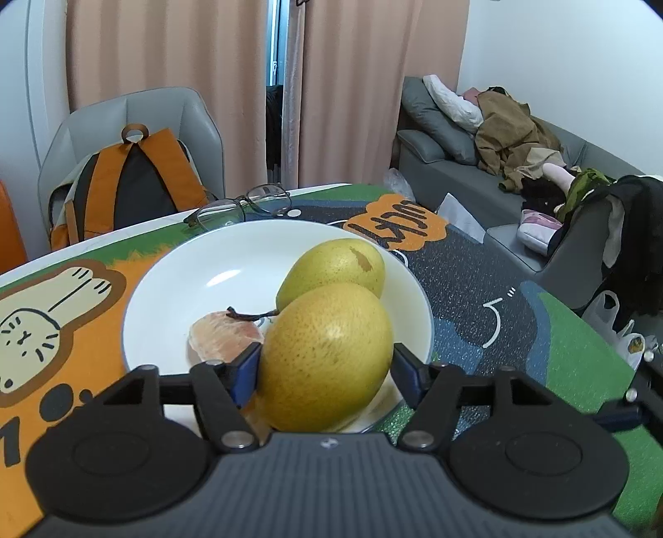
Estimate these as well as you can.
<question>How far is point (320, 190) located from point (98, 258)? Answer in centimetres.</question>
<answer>It's about 31.0 cm.</answer>
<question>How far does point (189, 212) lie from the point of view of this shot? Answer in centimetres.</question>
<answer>36.0 cm.</answer>
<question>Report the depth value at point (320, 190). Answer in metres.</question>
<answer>I'd estimate 0.434 m.</answer>
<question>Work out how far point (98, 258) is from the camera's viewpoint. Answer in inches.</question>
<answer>Around 10.8 in.</answer>
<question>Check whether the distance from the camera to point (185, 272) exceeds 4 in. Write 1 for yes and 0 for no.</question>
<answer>1</answer>
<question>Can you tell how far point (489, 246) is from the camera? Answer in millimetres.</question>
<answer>Point (489, 246) sits about 1010 mm away.</answer>
